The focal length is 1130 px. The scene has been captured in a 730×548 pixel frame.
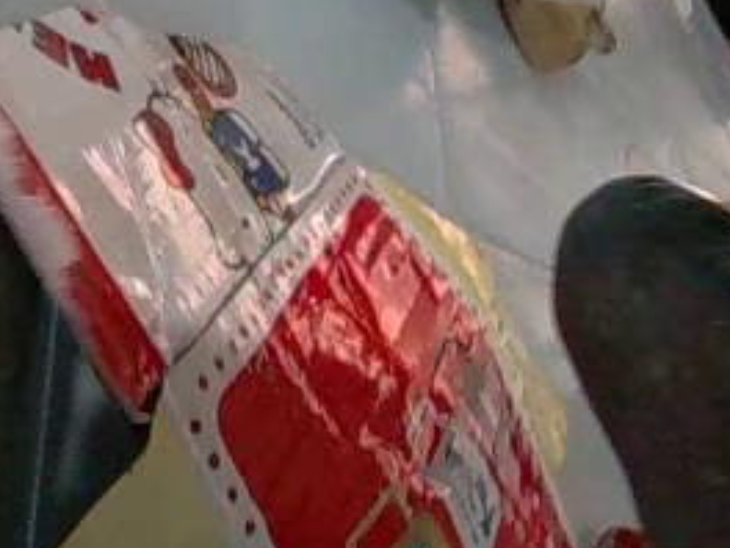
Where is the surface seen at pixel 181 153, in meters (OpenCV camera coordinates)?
(-0.020, -0.013, 0.123)

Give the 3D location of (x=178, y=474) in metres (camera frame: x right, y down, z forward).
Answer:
(-0.017, 0.017, 0.101)

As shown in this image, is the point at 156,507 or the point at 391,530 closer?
the point at 156,507

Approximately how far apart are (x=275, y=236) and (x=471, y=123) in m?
0.155

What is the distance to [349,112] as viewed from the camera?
221mm

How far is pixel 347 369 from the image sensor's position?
133 millimetres

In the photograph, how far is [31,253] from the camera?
3.49 inches

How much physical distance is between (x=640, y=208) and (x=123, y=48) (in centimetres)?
6.3

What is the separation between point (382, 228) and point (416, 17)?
0.125m

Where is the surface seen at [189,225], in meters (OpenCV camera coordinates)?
(-0.018, -0.005, 0.115)

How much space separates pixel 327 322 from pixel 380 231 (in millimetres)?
29

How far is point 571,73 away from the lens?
373 mm

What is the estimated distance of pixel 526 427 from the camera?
177 millimetres

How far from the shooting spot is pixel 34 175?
94mm

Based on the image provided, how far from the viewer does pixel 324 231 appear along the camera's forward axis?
14.5 cm

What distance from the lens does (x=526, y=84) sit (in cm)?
32.9

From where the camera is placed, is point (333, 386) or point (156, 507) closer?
point (156, 507)

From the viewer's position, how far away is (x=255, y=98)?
15.0 centimetres

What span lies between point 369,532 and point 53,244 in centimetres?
5.3

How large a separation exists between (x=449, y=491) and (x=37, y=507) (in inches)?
2.25
